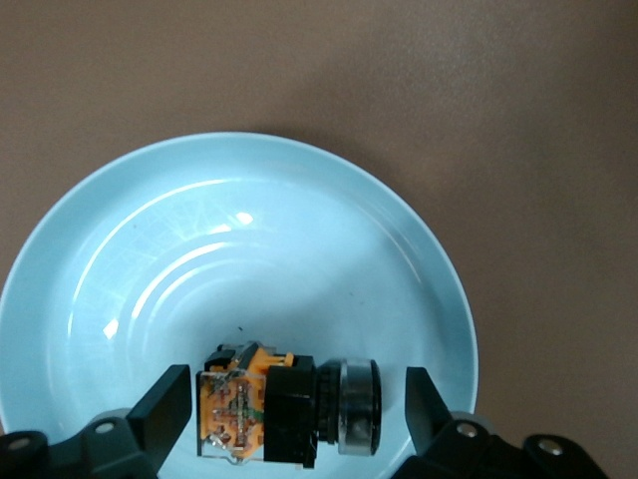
farther of the surface at (x=560, y=396) and the orange switch seen at (x=287, y=405): The surface at (x=560, y=396)
camera range to the surface at (x=542, y=175): 16.0 centimetres
the surface at (x=309, y=322) range from camera: 15.9 centimetres
real distance the orange switch seen at (x=287, y=405) to the surface at (x=542, y=175): 13.7 centimetres
Distance (the surface at (x=560, y=396), the surface at (x=536, y=112)): 12.5 centimetres
the surface at (x=209, y=78) range from camera: 15.3 centimetres
3D dist the surface at (x=487, y=17) to the surface at (x=209, y=78): 11.3 centimetres
the surface at (x=238, y=218) depth from viewpoint: 15.2 centimetres
